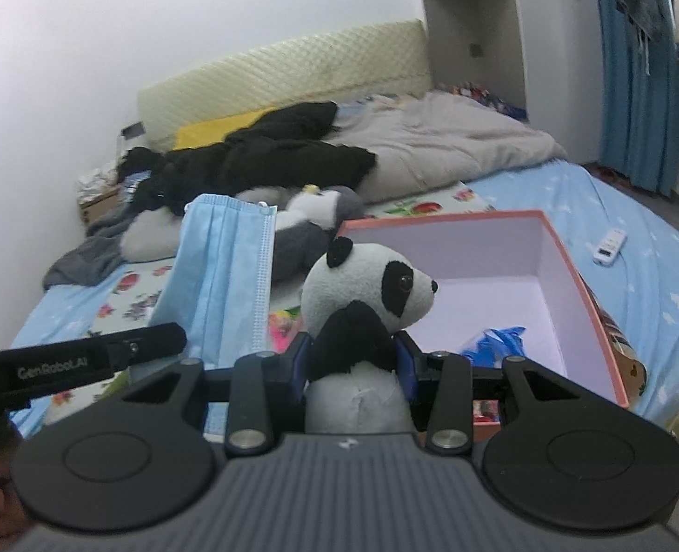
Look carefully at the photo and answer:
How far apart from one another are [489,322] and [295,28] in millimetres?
2021

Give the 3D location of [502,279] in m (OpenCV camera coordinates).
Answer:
(0.261, 0.008, 0.513)

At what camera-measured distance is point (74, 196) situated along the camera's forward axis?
1.589 meters

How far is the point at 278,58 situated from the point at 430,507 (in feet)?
7.067

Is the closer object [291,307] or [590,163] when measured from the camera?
[291,307]

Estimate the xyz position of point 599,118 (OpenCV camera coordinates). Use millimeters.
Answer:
(1770, -1045, 1667)

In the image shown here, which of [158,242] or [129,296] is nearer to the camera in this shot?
[129,296]

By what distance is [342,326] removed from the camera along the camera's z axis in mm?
124

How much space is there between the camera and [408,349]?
111 mm

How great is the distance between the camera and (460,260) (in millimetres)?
520

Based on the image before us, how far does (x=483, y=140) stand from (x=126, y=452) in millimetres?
1070

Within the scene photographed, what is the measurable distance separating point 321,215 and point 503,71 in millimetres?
1845

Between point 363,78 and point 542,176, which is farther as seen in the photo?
point 363,78

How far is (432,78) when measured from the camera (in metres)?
1.860

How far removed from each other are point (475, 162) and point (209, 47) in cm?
178.7

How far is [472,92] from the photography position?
5.992ft

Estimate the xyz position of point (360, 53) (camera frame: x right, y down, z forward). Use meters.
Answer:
(0.117, -1.305, 1.728)

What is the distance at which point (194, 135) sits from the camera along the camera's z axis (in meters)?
1.749

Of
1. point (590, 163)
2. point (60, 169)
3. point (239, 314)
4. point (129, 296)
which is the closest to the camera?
point (239, 314)

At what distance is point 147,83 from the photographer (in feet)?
5.573

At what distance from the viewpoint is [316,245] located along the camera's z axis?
0.628m

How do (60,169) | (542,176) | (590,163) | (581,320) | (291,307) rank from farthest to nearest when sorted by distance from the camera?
1. (590,163)
2. (60,169)
3. (542,176)
4. (291,307)
5. (581,320)

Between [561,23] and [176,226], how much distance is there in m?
2.228
